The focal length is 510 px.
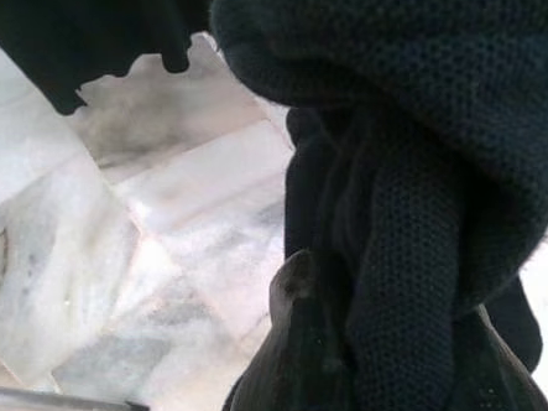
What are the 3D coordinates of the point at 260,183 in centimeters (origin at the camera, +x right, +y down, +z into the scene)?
(-2.3, -3.9, 95.3)

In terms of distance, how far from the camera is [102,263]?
3.040 feet

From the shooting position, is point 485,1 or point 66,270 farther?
point 66,270

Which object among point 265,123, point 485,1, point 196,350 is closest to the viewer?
point 485,1

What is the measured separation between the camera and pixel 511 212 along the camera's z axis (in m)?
0.054

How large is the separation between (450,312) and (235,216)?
87.8 cm

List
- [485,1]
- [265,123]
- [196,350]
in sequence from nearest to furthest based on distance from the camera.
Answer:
[485,1], [196,350], [265,123]

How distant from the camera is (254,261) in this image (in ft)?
2.957

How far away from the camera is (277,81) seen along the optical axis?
66mm

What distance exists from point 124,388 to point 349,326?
87.6 centimetres

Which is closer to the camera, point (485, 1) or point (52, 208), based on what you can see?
point (485, 1)

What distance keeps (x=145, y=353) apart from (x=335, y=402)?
87.0cm

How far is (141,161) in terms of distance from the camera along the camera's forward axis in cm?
98.9

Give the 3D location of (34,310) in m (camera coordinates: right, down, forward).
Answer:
(-0.414, 0.183, 0.911)

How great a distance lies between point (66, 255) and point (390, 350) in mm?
965

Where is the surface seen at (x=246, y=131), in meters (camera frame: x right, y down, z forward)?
(-0.050, -0.141, 0.995)

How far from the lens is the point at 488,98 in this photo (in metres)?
0.052

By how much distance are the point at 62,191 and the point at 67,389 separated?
35.7cm

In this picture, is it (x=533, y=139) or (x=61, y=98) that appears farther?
(x=61, y=98)

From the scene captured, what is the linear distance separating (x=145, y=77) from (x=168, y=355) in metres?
0.552

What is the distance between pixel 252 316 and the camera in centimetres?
86.7

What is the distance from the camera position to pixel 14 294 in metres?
0.925

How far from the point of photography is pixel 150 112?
1.025 m
